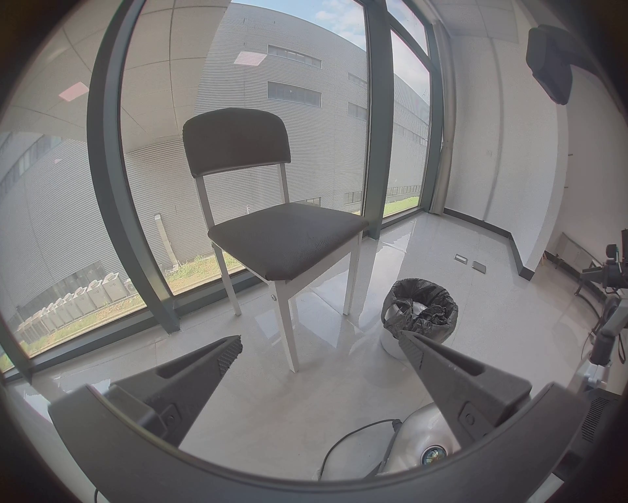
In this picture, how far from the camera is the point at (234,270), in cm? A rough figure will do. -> 89
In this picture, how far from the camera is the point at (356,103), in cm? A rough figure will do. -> 91
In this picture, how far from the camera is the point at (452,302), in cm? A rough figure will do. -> 45
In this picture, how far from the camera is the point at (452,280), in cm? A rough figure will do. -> 89
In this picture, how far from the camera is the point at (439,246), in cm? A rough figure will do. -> 128
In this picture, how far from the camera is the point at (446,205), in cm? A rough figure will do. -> 214
